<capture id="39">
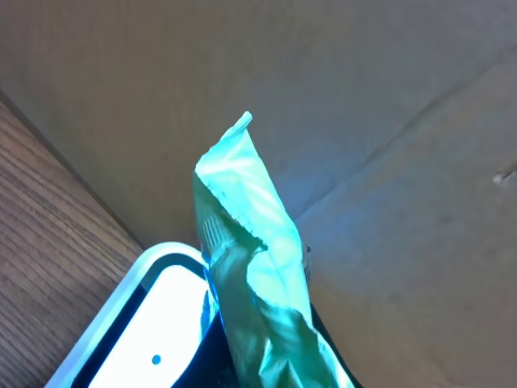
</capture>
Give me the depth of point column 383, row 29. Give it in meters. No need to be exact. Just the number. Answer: 0.15
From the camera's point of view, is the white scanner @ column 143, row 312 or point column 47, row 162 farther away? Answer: point column 47, row 162
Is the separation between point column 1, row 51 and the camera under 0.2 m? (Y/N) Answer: N
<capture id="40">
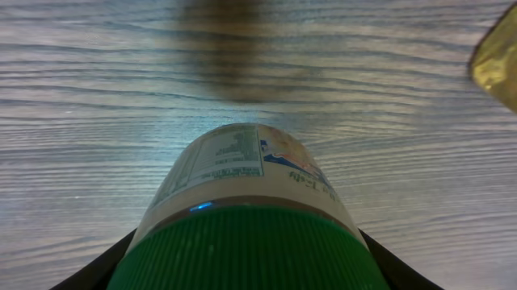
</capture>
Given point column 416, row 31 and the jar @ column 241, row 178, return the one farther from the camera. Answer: point column 416, row 31
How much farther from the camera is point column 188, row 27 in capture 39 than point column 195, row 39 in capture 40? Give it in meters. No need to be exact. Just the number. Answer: 0.06
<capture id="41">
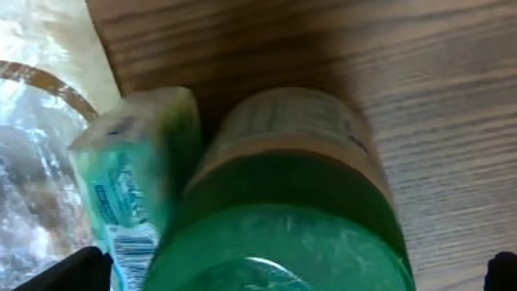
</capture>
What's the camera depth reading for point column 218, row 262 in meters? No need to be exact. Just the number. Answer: 0.10
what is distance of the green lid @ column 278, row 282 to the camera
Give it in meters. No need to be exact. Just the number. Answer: 0.10
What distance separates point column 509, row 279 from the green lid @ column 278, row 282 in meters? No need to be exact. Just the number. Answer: 0.05
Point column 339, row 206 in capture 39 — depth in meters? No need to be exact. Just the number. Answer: 0.19
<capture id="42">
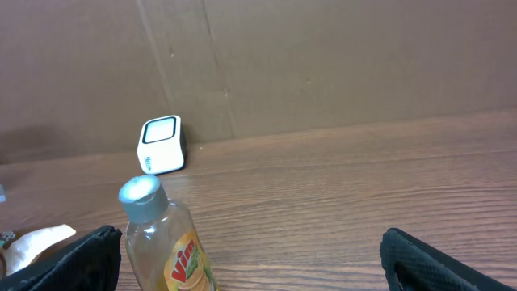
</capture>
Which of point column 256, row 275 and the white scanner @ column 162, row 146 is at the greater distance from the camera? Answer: white scanner @ column 162, row 146
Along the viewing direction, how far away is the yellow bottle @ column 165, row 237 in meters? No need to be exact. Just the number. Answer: 0.20
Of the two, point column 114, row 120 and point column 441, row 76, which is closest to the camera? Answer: point column 441, row 76
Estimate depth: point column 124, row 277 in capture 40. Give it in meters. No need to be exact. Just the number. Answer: 0.06
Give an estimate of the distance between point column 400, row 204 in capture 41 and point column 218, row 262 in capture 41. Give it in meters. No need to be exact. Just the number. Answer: 0.11
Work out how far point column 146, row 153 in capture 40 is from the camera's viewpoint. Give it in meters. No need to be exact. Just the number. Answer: 0.17
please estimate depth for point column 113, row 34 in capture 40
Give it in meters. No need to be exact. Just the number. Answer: 0.13
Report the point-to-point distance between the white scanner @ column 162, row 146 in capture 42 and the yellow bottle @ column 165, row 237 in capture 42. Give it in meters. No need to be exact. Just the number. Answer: 0.36
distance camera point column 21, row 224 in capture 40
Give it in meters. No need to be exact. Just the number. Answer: 0.20
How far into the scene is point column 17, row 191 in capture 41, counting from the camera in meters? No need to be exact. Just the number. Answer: 0.17
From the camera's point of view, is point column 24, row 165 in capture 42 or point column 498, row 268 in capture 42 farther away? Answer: point column 24, row 165 in capture 42
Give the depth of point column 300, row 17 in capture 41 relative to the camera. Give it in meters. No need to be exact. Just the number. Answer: 0.16
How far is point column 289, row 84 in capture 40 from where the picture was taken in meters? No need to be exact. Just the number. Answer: 0.15
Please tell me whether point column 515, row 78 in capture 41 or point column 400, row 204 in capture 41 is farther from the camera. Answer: point column 400, row 204 in capture 41
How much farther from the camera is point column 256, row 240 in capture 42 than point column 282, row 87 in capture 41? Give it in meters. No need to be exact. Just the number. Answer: 0.18
